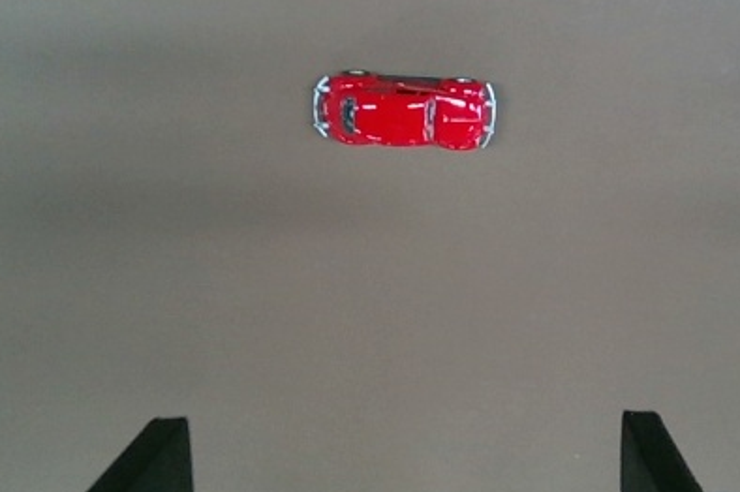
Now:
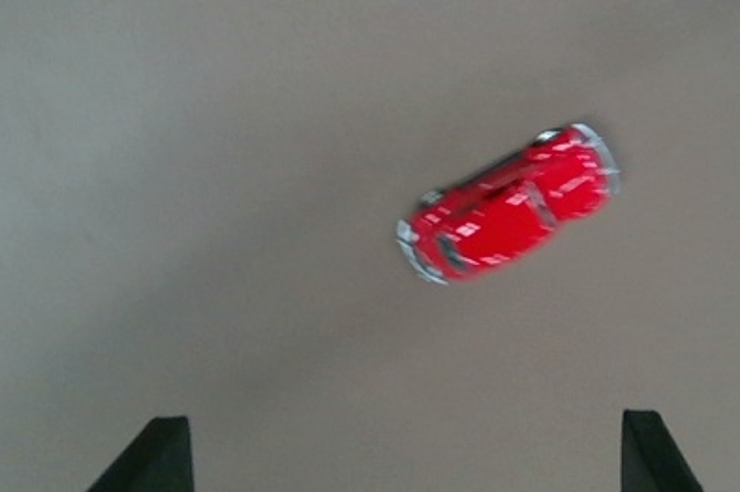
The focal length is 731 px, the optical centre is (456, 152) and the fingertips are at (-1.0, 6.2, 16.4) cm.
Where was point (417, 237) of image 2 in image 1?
[328, 91]
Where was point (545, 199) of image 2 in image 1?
[435, 118]
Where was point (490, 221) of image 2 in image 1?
[388, 109]
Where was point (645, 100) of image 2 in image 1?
[541, 97]
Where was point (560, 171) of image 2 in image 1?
[457, 107]
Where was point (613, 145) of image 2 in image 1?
[500, 115]
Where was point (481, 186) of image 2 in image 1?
[398, 83]
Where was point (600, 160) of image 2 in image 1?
[487, 117]
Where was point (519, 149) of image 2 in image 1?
[436, 76]
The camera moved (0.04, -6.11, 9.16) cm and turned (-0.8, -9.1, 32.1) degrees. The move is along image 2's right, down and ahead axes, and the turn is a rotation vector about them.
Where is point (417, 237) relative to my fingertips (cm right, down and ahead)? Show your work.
Match in image 1: (328, 91)
Lens distortion: small
Corrected for the turn = (328, 91) rotated by (0.8, 9.1, -32.1) degrees = (424, 127)
Disparity in y = 127 - 237 = -110 px
Pixels from centre = 127 - 152 = -25 px
Depth = (focal length * move down - pixels from centre * move ahead) / disparity = (731 * (-6.11) - (-25) * 9.16) / (-110) = (-4466.41 - (-229)) / (-110) = -4237.41 / (-110) = 38.5 cm
Right of the camera = (x - centre x) * depth / focal length = (417 - 456) * 38.5 / 731 = -2.1 cm
Down from the camera = (y - centre y) * depth / focal length = (237 - 152) * 38.5 / 731 = 4.5 cm
From the fingertips = (right, down, depth) - fingertips = (-2.1, 4.5, 38.5) - (-1.0, 6.2, 16.4) = (-1.1, -1.7, 22.1) cm
If I closed now, would that point be between the fingertips? no
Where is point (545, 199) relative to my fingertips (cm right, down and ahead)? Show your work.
Match in image 1: (435, 118)
Lens distortion: small
Corrected for the turn = (435, 118) rotated by (0.8, 9.1, -32.1) degrees = (528, 93)
Disparity in y = 93 - 199 = -106 px
Pixels from centre = 93 - 152 = -59 px
Depth = (focal length * move down - pixels from centre * move ahead) / disparity = (731 * (-6.11) - (-59) * 9.16) / (-106) = (-4466.41 - (-540.44)) / (-106) = -3925.97 / (-106) = 37.0 cm
Right of the camera = (x - centre x) * depth / focal length = (545 - 456) * 37.0 / 731 = 4.5 cm
Down from the camera = (y - centre y) * depth / focal length = (199 - 152) * 37.0 / 731 = 2.4 cm
From the fingertips = (right, down, depth) - fingertips = (4.5, 2.4, 37.0) - (-1.0, 6.2, 16.4) = (5.5, -3.8, 20.6) cm
If I closed now, would that point be between the fingertips? no
